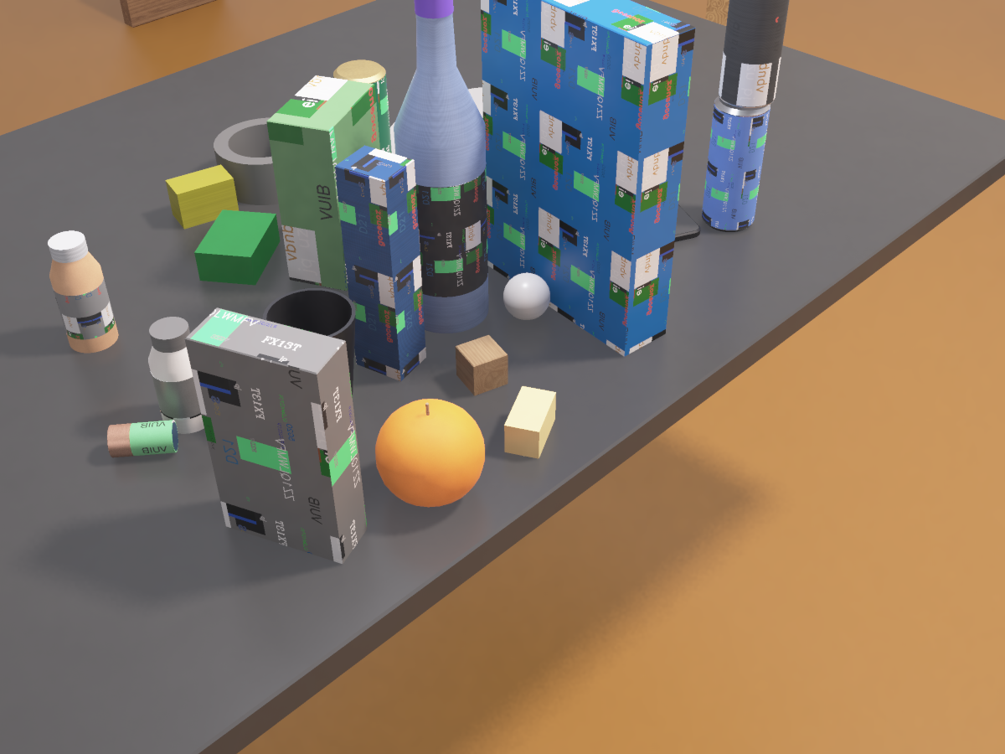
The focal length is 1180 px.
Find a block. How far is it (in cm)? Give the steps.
Position in the image: (529, 422)
Edge pixels: (523, 455), (536, 389)
Apparent size = √((536 - 523)² + (455 - 389)²) = 67 px
Actual size ≈ 5.7 cm
Depth = focal length × actual size / apparent size = 1180 × 5.7 / 67 = 100.4 cm
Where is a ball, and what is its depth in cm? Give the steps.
Position in the image: (527, 296)
Edge pixels: (503, 296), (549, 296)
Apparent size = 549 - 503 = 46 px
Actual size ≈ 4.1 cm
Depth = focal length × actual size / apparent size = 1180 × 4.1 / 46 = 105.2 cm
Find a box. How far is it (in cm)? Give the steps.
Position in the image: (280, 431)
Edge pixels: (208, 443), (355, 426)
Apparent size = √((355 - 208)² + (443 - 426)²) = 148 px
Actual size ≈ 10.8 cm
Depth = focal length × actual size / apparent size = 1180 × 10.8 / 148 = 86.1 cm
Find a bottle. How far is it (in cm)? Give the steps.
Position in the image: (81, 294)
Edge pixels: (63, 232), (97, 351)
Apparent size = √((97 - 63)² + (351 - 232)²) = 124 px
Actual size ≈ 10.9 cm
Depth = focal length × actual size / apparent size = 1180 × 10.9 / 124 = 103.7 cm
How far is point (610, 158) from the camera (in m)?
0.94
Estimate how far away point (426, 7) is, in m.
0.90
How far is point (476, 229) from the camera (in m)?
1.01
